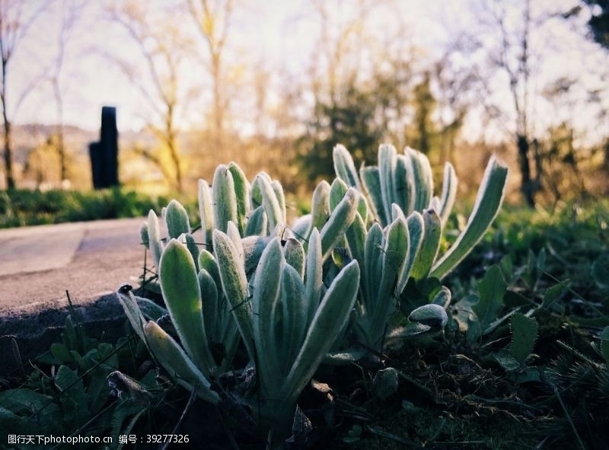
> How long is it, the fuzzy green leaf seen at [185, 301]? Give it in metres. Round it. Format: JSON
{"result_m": 0.09}
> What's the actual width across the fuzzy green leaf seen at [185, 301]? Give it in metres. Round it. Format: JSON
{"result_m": 0.02}
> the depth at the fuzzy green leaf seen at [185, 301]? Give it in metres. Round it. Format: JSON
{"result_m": 0.41}
